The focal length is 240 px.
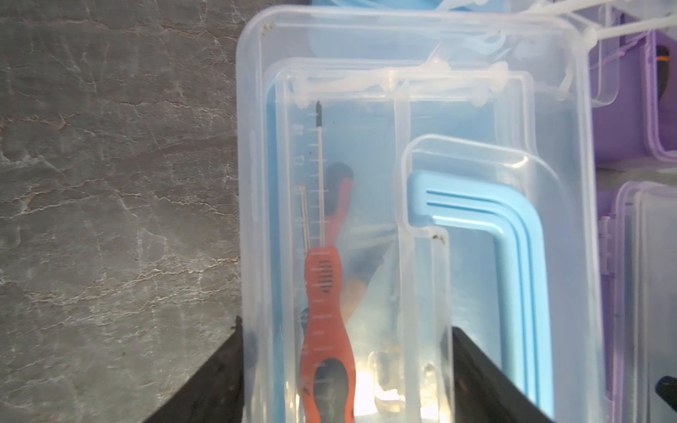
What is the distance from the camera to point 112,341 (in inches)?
6.65

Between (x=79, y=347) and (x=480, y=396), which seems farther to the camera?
(x=79, y=347)

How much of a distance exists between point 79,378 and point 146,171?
141 mm

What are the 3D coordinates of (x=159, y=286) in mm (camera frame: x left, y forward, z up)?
(136, 178, -55)

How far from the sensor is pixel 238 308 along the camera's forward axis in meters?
0.192

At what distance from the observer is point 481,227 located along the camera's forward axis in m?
0.098

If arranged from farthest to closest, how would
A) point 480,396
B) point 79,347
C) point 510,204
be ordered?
point 79,347, point 510,204, point 480,396

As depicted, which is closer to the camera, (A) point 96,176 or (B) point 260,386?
(B) point 260,386

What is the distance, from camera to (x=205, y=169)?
0.189 metres

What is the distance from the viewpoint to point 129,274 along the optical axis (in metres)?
0.173

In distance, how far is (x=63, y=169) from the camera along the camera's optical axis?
165 mm

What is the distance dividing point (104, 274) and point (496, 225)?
0.246 metres

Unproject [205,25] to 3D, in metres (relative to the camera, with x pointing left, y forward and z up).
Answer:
(0.109, 0.193, 0.140)

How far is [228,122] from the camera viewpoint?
195 mm

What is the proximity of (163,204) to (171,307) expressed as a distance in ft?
0.241

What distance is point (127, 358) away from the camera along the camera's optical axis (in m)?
0.171

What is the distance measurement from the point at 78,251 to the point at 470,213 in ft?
0.811
